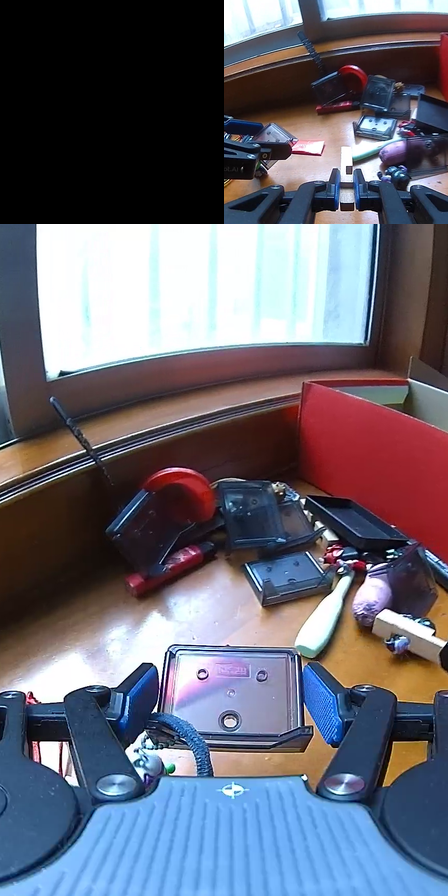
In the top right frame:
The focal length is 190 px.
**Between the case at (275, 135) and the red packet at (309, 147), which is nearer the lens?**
The case is closer.

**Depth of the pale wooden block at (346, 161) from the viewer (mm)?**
Roughly 150 mm from the viewpoint.

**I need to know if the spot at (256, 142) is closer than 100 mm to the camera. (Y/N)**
N.

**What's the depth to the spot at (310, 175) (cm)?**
I'd estimate 25.9 cm.

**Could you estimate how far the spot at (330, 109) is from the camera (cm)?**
Approximately 37.0 cm.

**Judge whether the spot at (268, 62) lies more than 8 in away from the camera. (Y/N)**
Y.

